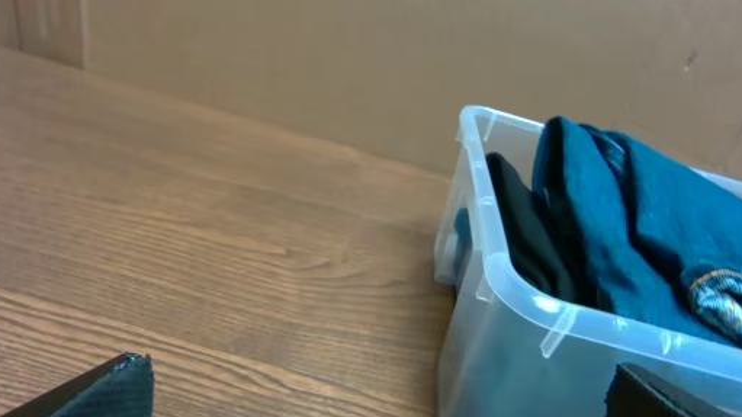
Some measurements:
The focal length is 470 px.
The fingertips would draw even with the container at pixel (536,349) after a forward move of 87 mm.
Measured sideways from the fingers, the position of the denim at pixel (658,227) is 168 mm right.
The arm's lateral step to align the jaws with the black garment at pixel (548,270) is 100 mm right.
